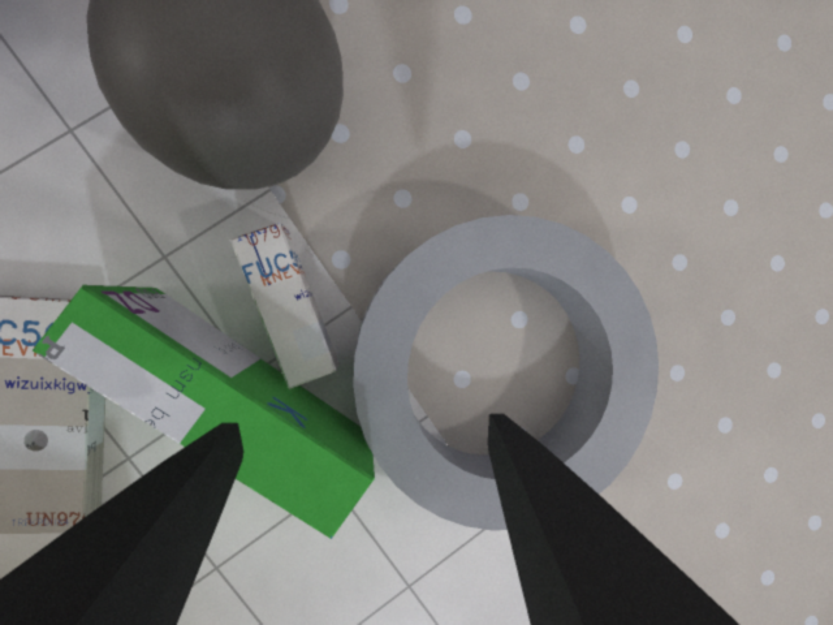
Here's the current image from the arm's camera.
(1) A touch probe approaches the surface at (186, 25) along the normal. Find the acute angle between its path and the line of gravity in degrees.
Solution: 10°
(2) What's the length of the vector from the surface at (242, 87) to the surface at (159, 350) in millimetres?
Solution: 72 millimetres
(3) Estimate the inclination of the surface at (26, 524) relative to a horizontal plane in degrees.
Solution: 0°
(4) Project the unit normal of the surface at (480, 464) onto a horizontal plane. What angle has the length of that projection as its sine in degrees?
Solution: 90°
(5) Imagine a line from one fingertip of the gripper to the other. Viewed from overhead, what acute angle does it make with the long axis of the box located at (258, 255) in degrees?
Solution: 71°
